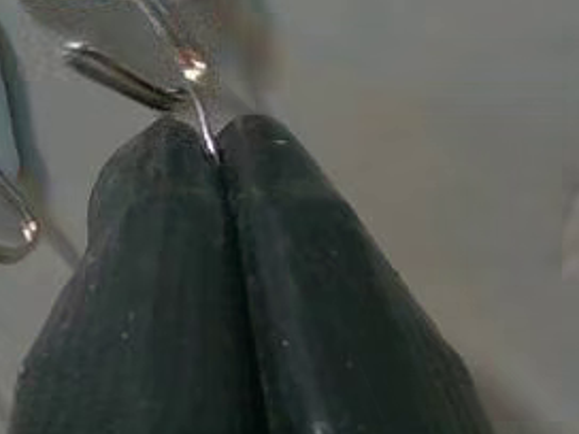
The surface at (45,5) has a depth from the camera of 5.2 in.
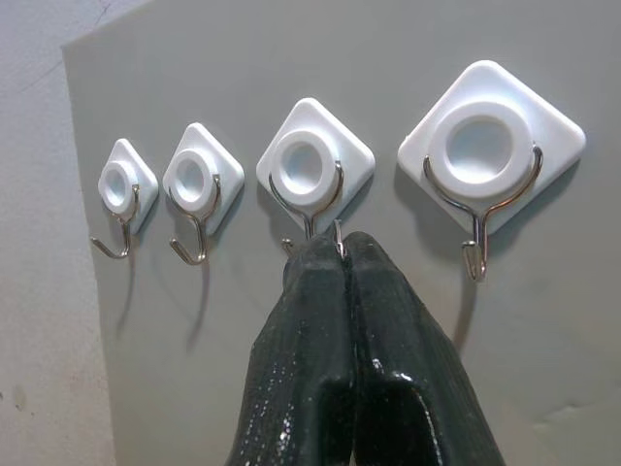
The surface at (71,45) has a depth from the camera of 8.7 in.
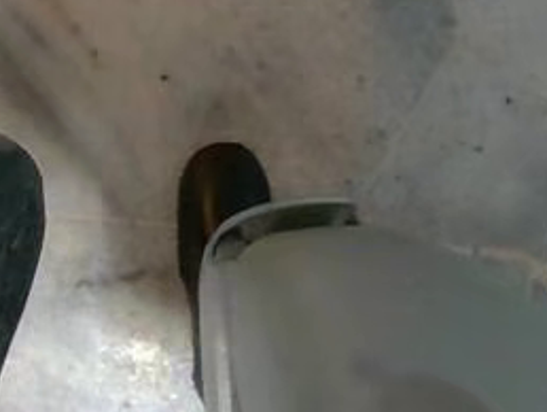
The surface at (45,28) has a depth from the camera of 24.0 in.
